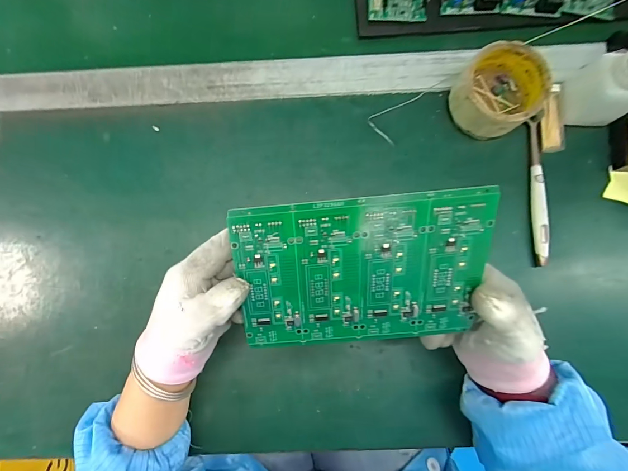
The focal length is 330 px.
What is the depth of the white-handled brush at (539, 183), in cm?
35.7
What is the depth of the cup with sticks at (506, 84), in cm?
35.4
